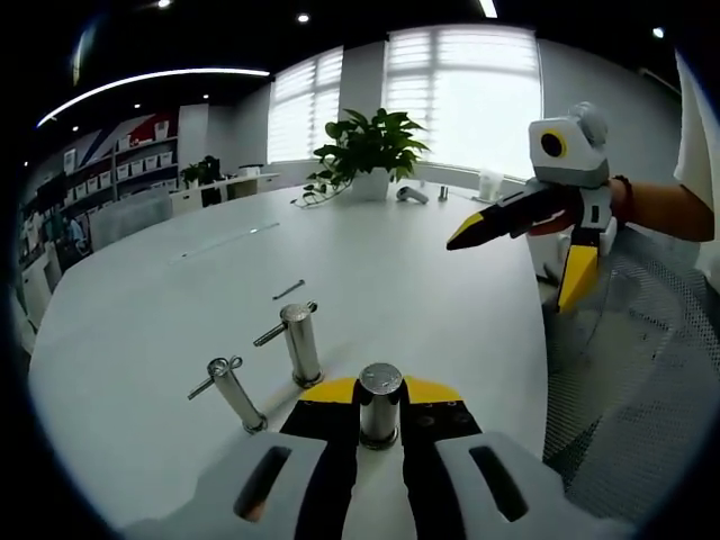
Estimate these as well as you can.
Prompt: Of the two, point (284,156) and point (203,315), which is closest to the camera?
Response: Point (203,315)

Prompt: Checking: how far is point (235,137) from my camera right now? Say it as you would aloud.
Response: Thirteen feet

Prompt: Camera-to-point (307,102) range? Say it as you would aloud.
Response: Nine feet

